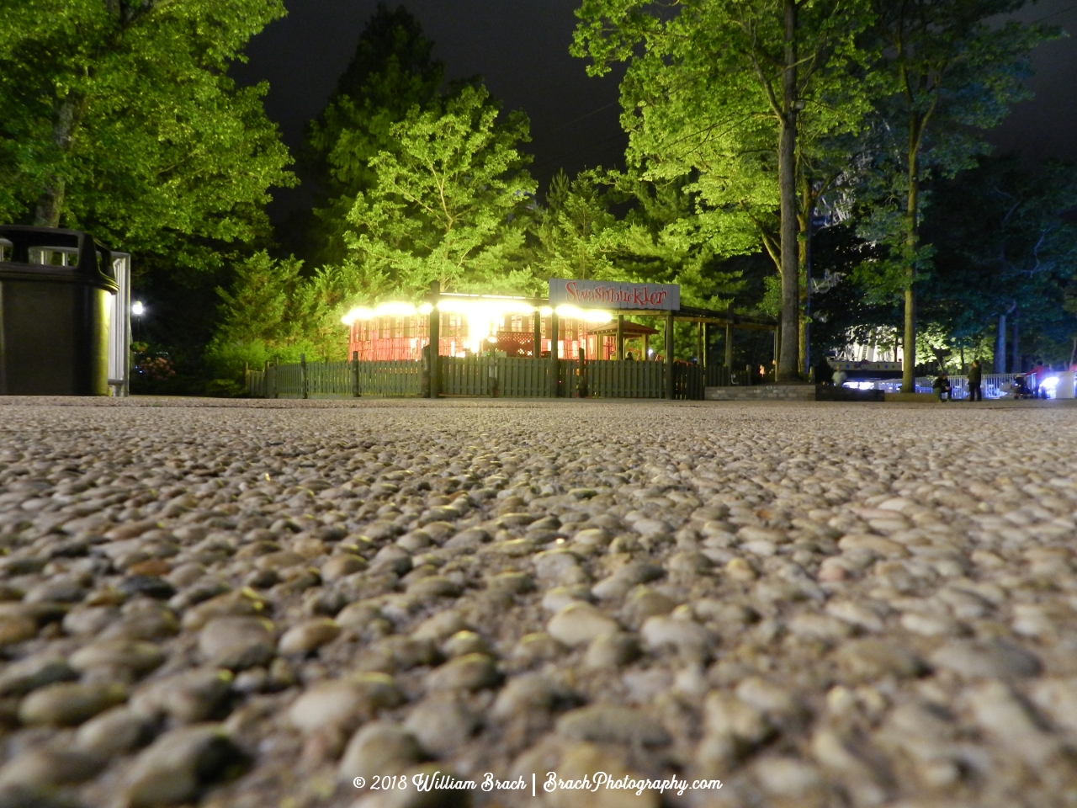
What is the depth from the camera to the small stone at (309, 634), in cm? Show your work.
Edges: (277, 651), (335, 622)
Physical size across the line of sight ~ 10.0 cm
Size in the image = sqrt((335 - 277)**2 + (651 - 622)**2) = 65 px
Focal length ~ 670 px
Depth = focal length * physical size / size in the image = 670 * 10.0 / 65 = 103.1 cm
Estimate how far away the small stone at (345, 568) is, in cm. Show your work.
Edges: (320, 576), (365, 559)
Physical size across the line of sight ~ 9.8 cm
Size in the image = sqrt((365 - 320)**2 + (576 - 559)**2) = 48 px
Depth = focal length * physical size / size in the image = 670 * 9.8 / 48 = 136.8 cm
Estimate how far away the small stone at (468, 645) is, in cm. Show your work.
Edges: (441, 648), (487, 643)
Physical size across the line of sight ~ 7.0 cm
Size in the image = sqrt((487 - 441)**2 + (648 - 643)**2) = 46 px
Depth = focal length * physical size / size in the image = 670 * 7.0 / 46 = 102.0 cm
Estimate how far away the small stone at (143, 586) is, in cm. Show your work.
Edges: (119, 585), (175, 591)
Physical size across the line of sight ~ 10.3 cm
Size in the image = sqrt((175 - 119)**2 + (591 - 585)**2) = 56 px
Depth = focal length * physical size / size in the image = 670 * 10.3 / 56 = 123.2 cm
